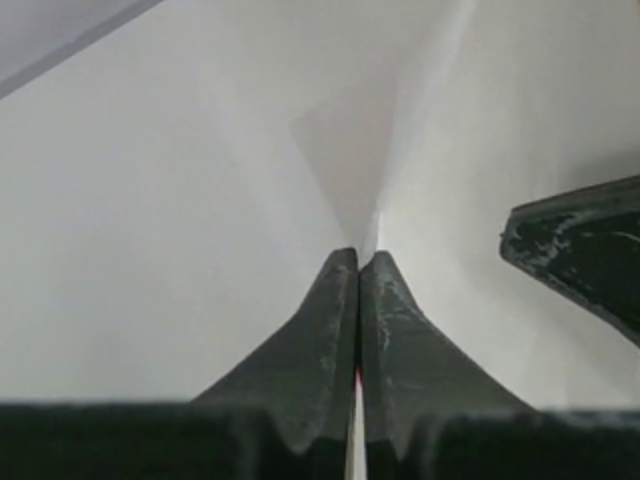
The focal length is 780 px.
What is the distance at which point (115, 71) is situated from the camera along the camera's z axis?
2.199ft

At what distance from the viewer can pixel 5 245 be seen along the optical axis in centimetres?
65.3

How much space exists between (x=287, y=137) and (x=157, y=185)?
0.365 feet

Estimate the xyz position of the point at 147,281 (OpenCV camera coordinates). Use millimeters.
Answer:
(-129, 30, 599)

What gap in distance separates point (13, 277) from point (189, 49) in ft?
0.760

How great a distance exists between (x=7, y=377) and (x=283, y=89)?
0.303 metres

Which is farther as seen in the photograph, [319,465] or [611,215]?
[611,215]

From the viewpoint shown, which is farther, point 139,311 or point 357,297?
point 139,311

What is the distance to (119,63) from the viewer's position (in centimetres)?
67.2

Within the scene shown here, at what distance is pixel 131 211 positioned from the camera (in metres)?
0.622

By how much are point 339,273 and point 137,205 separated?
0.511m

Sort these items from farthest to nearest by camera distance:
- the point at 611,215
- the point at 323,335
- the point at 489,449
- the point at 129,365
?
the point at 129,365 → the point at 611,215 → the point at 323,335 → the point at 489,449

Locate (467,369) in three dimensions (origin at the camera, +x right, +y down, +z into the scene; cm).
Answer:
(1.7, 1.5, 9.2)

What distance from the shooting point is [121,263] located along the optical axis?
24.06 inches

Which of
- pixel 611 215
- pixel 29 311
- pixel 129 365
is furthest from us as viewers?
pixel 29 311

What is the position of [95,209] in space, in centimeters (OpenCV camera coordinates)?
(-17.8, -2.6, 63.4)

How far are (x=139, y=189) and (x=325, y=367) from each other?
555 millimetres

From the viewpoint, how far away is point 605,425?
0.035m

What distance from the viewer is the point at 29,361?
613mm

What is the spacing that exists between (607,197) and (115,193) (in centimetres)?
53.2

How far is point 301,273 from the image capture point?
1.833 feet

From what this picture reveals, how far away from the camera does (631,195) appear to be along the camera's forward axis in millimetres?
145

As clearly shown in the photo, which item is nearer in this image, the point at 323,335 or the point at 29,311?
the point at 323,335
